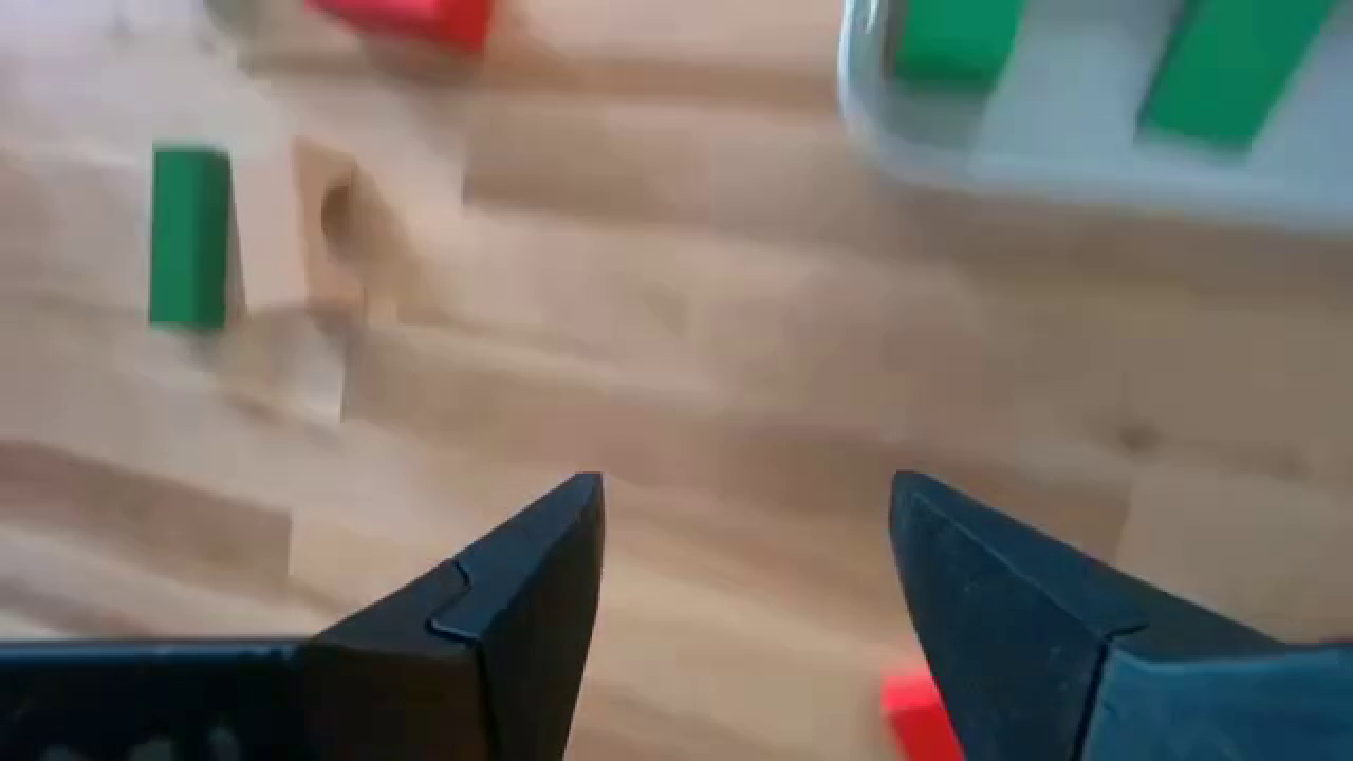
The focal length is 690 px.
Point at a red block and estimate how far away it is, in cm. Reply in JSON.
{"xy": [914, 704], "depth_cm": 22.2}
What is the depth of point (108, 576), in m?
0.322
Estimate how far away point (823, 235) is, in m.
0.230
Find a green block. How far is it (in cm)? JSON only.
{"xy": [191, 210], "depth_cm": 28.0}
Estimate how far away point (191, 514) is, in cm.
30.7
